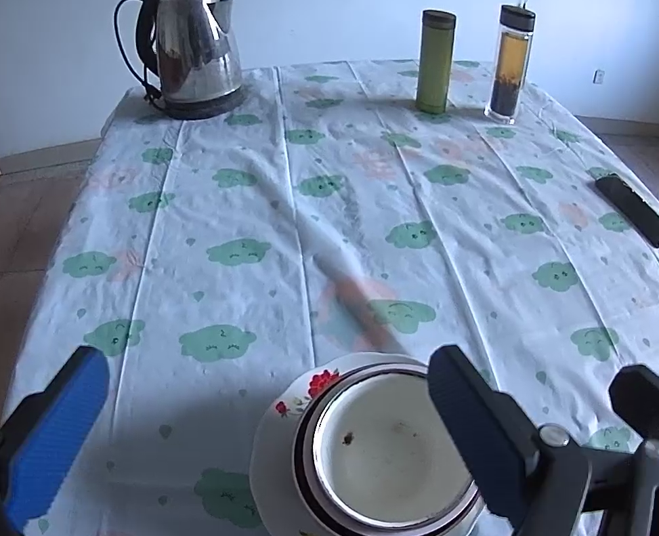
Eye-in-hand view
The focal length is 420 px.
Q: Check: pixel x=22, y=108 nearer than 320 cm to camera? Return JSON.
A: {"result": true}
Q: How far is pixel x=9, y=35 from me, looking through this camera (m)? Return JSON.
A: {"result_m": 1.43}
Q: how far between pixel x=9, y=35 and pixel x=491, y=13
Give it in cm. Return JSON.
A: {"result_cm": 262}
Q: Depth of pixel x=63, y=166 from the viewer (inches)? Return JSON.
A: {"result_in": 80}
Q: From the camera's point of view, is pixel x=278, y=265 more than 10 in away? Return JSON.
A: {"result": true}
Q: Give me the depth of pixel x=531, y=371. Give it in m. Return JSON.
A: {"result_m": 0.37}
